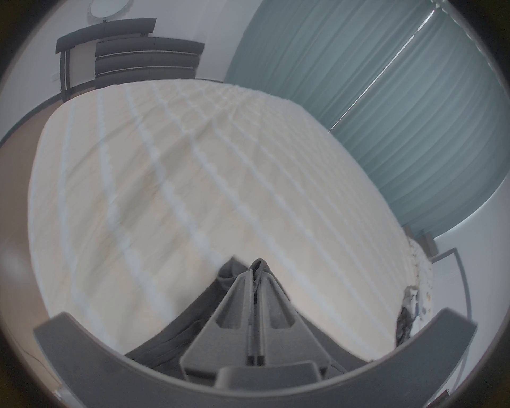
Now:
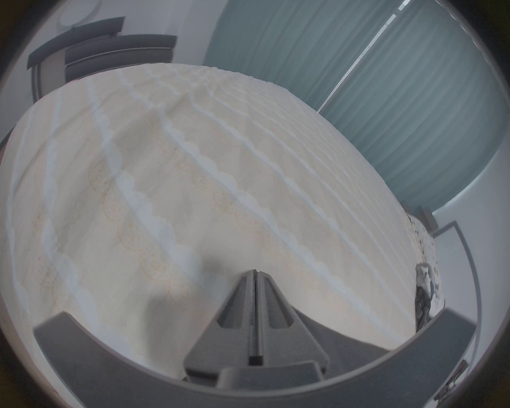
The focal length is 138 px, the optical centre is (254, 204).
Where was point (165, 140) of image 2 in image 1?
[194, 161]
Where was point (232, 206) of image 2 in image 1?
[233, 211]
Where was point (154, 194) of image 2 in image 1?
[186, 198]
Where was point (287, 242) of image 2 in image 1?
[266, 239]
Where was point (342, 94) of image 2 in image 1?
[356, 114]
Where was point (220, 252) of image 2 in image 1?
[222, 237]
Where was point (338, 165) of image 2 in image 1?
[332, 186]
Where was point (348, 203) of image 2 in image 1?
[332, 219]
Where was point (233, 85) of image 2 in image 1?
[249, 107]
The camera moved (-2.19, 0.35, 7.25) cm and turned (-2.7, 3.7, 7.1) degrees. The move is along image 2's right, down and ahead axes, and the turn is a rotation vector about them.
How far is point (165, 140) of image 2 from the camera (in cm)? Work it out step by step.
Match in image 1: (194, 161)
Lens distortion: too large to triangulate
Depth by eye ~ 13.1 cm
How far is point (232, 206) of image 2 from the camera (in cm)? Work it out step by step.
Match in image 1: (233, 211)
Lens distortion: small
With the camera's turn undone = (233, 211) rotated by (2.7, -3.7, -7.1) degrees = (224, 208)
Shift in x = 224 - 232 = -8 px, too small to triangulate
Depth by eye ~ 12.9 cm
